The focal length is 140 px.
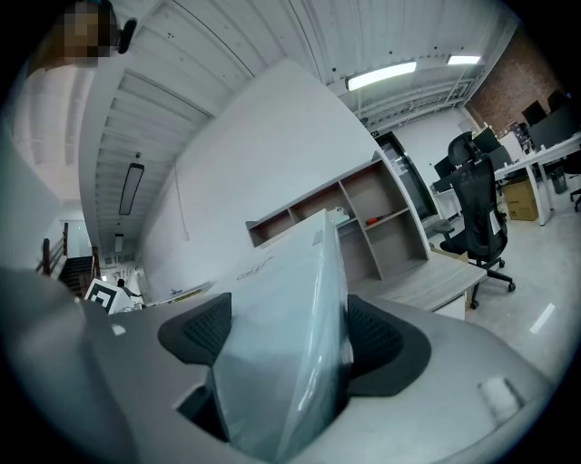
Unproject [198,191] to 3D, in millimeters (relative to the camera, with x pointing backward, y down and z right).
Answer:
(-1280, -419, -980)

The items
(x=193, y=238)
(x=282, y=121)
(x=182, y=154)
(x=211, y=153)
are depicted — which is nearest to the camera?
(x=282, y=121)

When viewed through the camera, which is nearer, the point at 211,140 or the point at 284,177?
the point at 284,177

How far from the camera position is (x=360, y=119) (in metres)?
2.017

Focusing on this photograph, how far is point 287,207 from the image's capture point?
2.469 ft

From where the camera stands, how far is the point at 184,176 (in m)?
1.408

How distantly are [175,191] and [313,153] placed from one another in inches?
72.09

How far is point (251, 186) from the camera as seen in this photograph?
3.303 feet

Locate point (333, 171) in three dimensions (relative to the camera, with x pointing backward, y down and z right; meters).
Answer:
(-0.771, -0.358, 0.263)

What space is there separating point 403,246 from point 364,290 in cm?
34.1

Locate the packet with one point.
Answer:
(293, 271)

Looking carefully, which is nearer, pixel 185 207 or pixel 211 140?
pixel 211 140

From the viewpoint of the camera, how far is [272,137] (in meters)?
0.922

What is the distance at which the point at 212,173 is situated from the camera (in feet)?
3.883

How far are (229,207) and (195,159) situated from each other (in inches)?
35.43

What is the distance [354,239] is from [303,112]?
0.962 m

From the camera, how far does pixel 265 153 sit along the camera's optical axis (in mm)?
948

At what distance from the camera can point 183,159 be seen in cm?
143.7
